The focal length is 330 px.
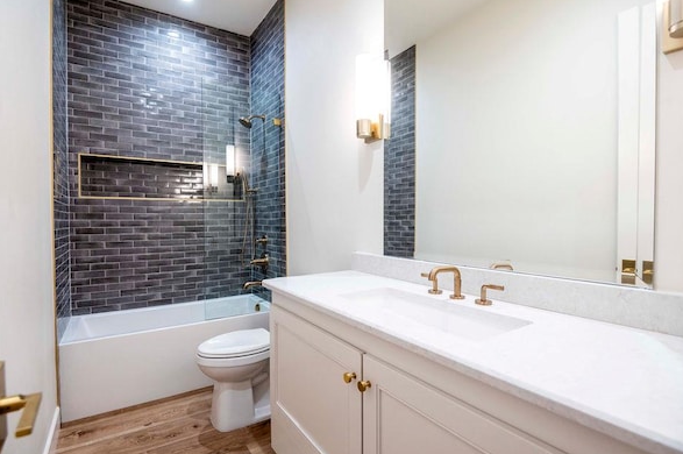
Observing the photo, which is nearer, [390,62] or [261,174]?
[390,62]

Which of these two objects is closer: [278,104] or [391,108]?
[391,108]

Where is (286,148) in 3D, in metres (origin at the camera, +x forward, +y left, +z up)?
(2.69, 0.45, 0.64)

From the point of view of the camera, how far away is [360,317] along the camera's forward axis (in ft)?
3.41

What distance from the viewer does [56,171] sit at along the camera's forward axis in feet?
6.71

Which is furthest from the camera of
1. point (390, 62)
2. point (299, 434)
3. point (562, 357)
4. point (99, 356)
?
point (99, 356)

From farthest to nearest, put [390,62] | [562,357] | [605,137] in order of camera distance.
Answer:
[390,62], [605,137], [562,357]

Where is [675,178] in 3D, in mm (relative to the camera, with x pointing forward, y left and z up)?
(889, -875, 127)

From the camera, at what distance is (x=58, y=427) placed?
197cm

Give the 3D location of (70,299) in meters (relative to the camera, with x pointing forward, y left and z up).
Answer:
(2.60, 2.20, -0.59)

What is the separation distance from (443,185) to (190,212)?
97.9 inches

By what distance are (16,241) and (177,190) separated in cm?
203

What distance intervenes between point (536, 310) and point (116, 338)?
2519 mm

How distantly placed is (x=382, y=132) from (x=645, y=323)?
52.2 inches

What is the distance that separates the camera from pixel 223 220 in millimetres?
2832

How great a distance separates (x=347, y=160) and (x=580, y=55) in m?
1.21

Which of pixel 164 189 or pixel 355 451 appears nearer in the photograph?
pixel 355 451

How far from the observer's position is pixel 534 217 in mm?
1221

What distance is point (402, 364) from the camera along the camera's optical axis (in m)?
0.91

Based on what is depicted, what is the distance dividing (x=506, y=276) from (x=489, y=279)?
73 mm

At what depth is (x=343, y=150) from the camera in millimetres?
2065

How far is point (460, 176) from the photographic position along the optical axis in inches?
59.5

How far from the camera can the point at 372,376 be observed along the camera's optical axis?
1.01 m
